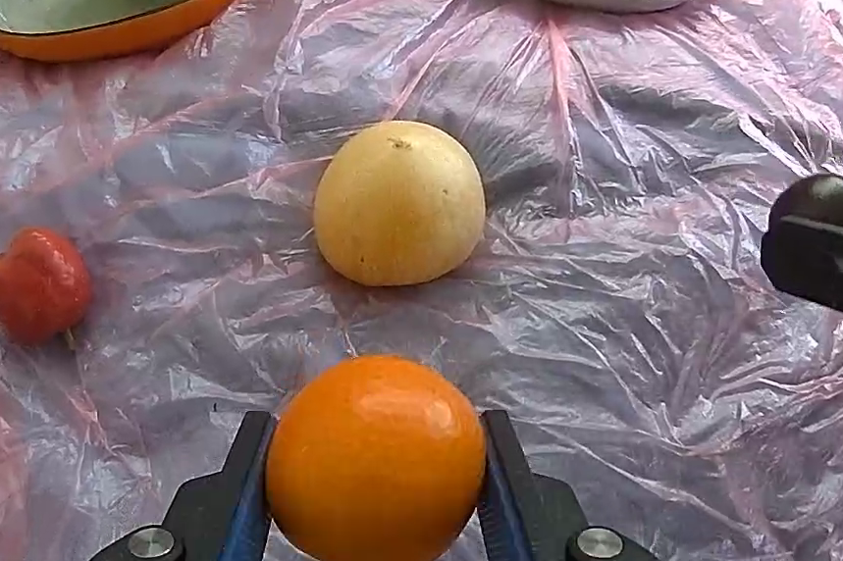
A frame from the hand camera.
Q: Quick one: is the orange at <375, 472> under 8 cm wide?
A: yes
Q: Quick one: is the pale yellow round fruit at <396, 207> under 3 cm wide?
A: no
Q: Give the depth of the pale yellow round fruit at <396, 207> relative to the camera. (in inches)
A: roughly 6.4 in
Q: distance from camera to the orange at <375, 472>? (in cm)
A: roughly 9.0 cm
